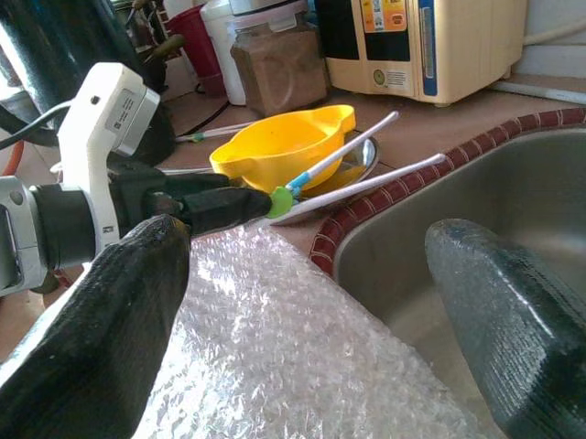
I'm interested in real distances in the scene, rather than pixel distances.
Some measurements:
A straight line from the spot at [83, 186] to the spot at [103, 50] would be 36.5cm long.
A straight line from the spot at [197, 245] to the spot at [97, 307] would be 21.4cm long.
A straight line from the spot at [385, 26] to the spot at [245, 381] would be 40.5cm long.
